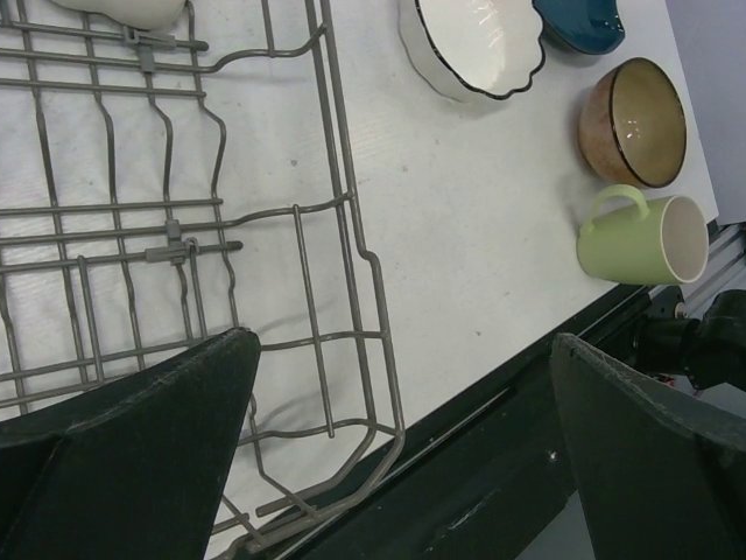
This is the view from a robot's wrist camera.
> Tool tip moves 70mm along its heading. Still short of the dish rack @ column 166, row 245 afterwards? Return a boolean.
true
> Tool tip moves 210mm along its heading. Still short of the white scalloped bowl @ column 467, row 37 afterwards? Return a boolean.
true
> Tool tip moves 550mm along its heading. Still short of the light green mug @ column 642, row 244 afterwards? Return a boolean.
false
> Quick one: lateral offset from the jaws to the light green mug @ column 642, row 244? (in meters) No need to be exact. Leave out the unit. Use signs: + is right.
0.20
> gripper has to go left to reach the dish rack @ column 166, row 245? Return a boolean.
true
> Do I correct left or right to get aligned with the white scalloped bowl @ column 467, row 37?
right
